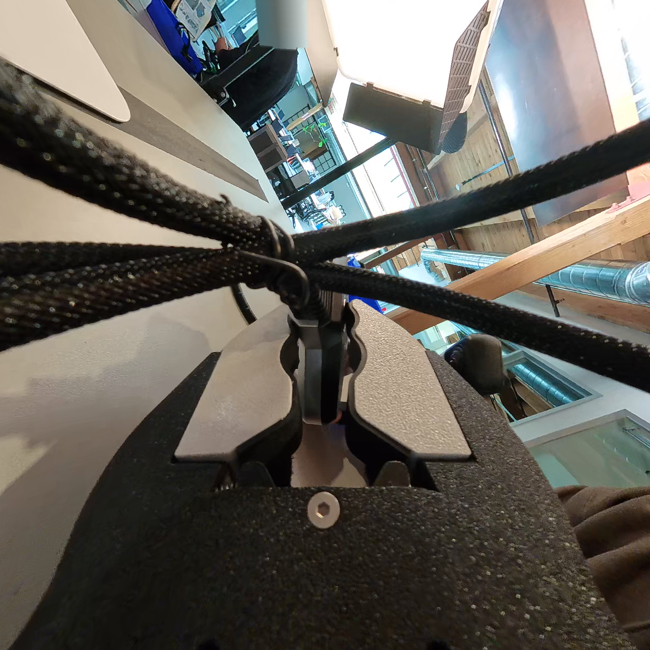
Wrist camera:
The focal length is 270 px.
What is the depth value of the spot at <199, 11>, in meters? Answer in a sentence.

From the lens, the spot at <199, 11> is about 1.947 m away.

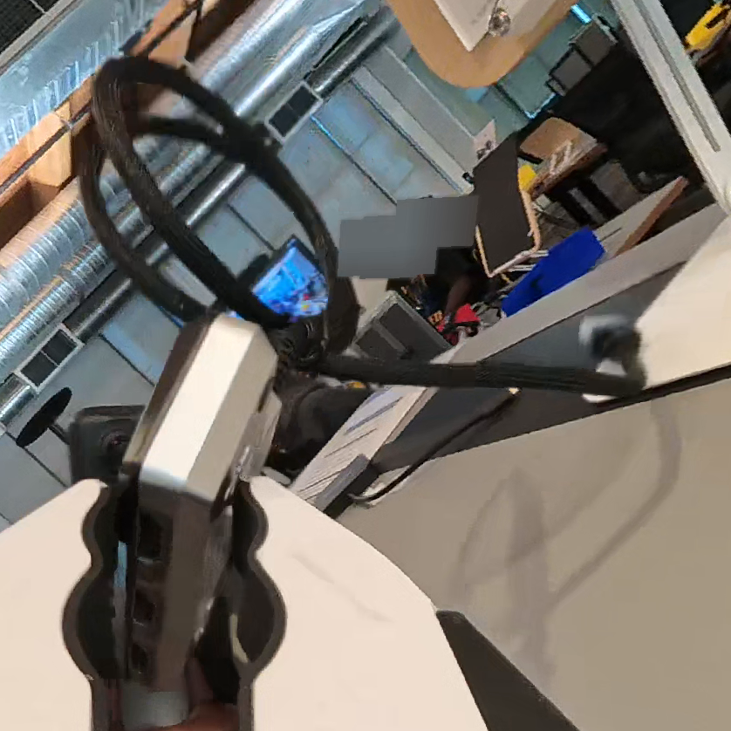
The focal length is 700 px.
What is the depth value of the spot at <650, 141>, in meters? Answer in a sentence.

From the lens, the spot at <650, 141> is about 4.039 m away.

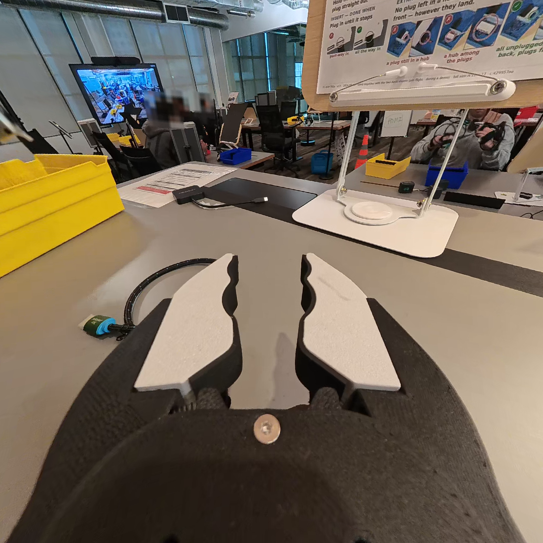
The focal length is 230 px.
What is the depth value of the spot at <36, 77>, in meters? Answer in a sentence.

From the lens, the spot at <36, 77> is about 4.330 m away.

